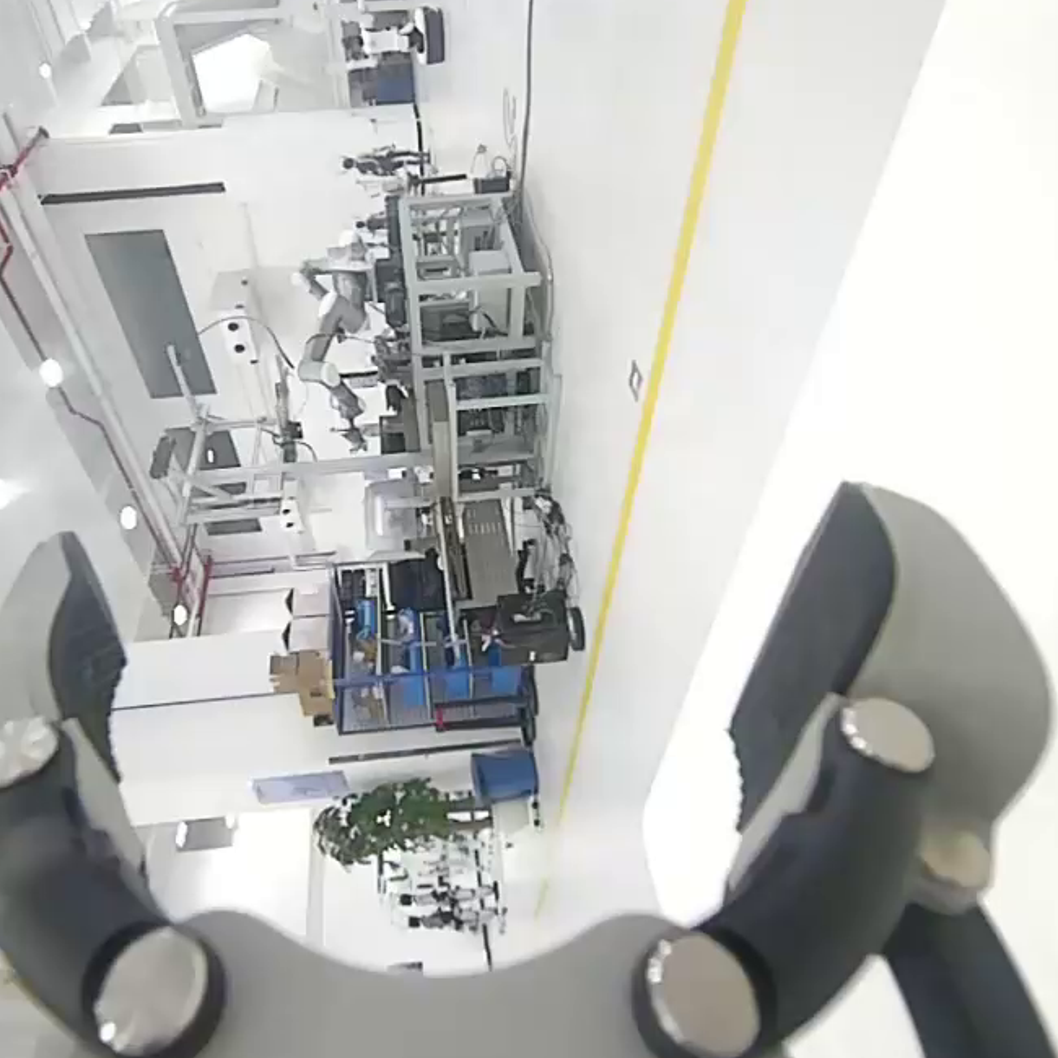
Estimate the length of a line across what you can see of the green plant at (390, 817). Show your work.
True size ≈ 118.6 cm
Endpoints: (318, 842), (453, 797)
Size in pixels = √((453 - 318)² + (842 - 797)²) = 142 px
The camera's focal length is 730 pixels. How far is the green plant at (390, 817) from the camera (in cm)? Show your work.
Distance = focal length · true size / size in pixels = 730 · 118.6 / 142 = 609.7 cm
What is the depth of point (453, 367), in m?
4.361
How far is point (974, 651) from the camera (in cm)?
8.0
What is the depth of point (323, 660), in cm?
538.3
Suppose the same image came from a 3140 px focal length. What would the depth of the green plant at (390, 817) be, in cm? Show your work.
Distance = focal length · true size / size in pixels = 3140 · 118.6 / 142 = 2622.6 cm
